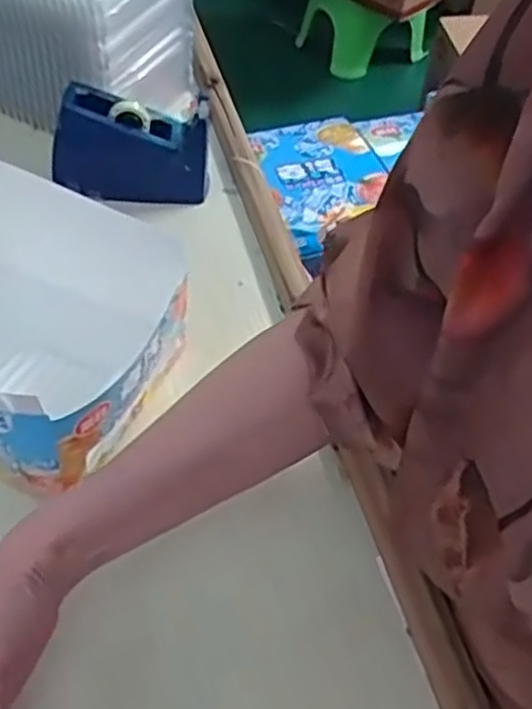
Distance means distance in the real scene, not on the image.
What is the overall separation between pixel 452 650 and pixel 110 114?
1.538 ft

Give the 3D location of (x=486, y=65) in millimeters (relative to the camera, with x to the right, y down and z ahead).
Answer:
(74, -97, 253)

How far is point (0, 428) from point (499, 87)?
1.030 ft

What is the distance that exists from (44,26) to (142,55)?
0.302 ft

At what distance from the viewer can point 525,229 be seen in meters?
0.250

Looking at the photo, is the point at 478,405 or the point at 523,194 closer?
the point at 523,194

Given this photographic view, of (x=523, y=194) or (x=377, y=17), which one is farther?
(x=377, y=17)

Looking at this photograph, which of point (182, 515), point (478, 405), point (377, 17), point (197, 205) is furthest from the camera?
point (377, 17)

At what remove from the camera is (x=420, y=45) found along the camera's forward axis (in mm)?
2014

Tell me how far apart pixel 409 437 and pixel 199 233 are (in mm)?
334

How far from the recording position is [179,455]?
41.0cm

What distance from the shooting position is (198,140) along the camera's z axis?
2.105ft

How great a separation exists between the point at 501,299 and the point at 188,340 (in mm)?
324

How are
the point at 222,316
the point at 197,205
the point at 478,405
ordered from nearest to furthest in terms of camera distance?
the point at 478,405, the point at 222,316, the point at 197,205

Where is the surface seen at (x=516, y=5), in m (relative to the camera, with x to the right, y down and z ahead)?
(0.082, -0.114, 0.243)

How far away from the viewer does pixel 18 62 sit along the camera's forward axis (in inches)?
26.34

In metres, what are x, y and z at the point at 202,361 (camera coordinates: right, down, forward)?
(-0.048, 0.005, 0.569)

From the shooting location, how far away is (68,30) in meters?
0.605

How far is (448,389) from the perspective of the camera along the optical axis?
32.7 centimetres

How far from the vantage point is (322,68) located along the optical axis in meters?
1.960

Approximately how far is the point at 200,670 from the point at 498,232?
1.111 feet

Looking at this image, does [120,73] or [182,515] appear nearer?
[182,515]

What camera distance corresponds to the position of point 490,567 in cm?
29.7
